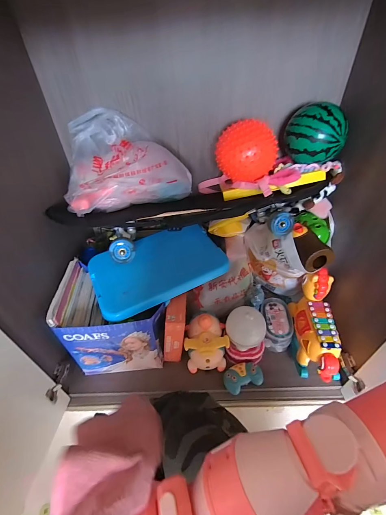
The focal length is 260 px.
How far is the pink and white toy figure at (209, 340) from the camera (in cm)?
78.6
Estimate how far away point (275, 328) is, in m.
0.81
